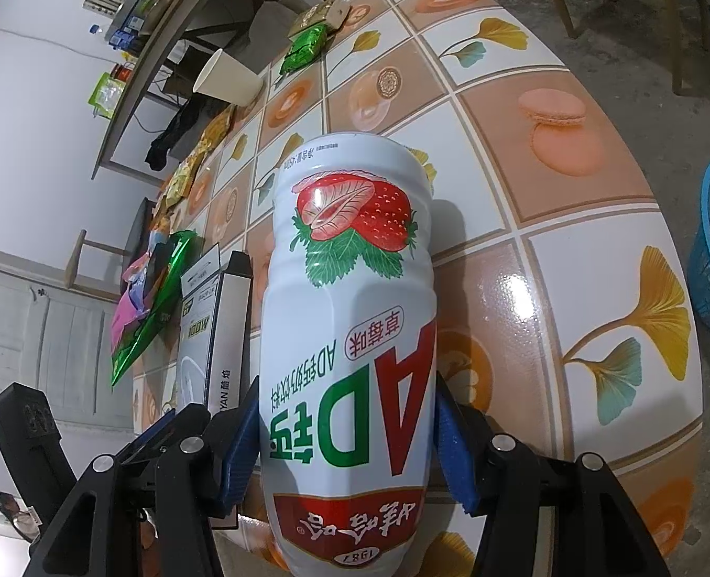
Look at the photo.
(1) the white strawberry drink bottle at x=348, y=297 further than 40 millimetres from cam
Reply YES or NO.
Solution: YES
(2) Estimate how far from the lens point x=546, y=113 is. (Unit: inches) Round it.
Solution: 5 inches
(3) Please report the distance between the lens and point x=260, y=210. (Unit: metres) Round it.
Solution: 0.26 metres
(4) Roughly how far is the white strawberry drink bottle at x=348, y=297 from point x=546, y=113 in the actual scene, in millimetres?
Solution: 136 millimetres
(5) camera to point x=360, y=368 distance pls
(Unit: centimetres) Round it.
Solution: 9 centimetres
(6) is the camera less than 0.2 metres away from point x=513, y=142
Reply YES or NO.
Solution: YES
